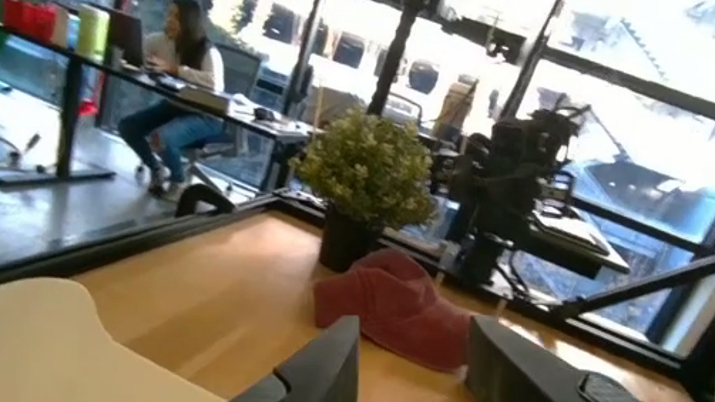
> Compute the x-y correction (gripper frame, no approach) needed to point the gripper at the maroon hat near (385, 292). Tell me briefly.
You'd move 1.0cm to the right and 15.7cm down.
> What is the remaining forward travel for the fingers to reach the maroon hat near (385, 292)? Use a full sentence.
Measured along the approach axis, the fingertips are short of the maroon hat near (385, 292) by 37.4cm.
